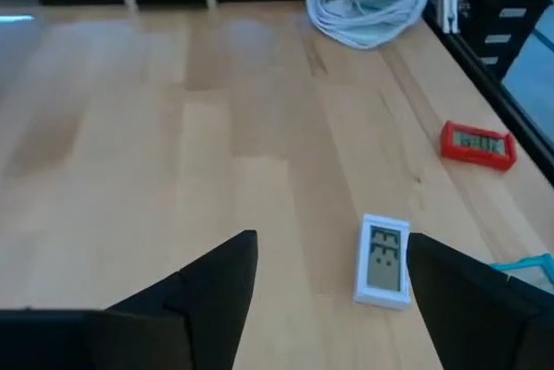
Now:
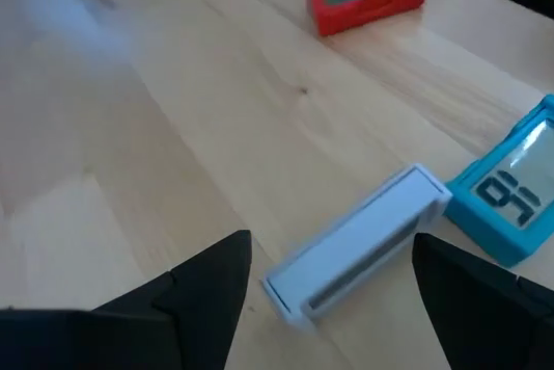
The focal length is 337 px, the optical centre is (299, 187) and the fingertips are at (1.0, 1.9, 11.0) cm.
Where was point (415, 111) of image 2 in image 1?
[474, 224]
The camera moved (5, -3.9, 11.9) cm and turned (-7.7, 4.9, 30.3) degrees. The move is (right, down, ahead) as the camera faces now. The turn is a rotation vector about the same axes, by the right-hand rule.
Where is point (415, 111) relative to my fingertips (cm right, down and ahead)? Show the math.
Match in image 1: (474, 224)
Lens distortion: small, but the point shifts too little to triangulate reliably
Depth ≈ 15.7 cm
Right of the camera = (x − centre x) × depth ÷ focal length = (415 − 299) × 15.7 ÷ 337 = 5.4 cm
Down from the camera = (y − centre y) × depth ÷ focal length = (111 − 187) × 15.7 ÷ 337 = -3.5 cm
Offset = (right, down, depth) − fingertips = (5.4, -3.5, 15.7) − (1.0, 1.9, 11.0) = (4.4, -5.4, 4.7) cm
Between the fingers? no
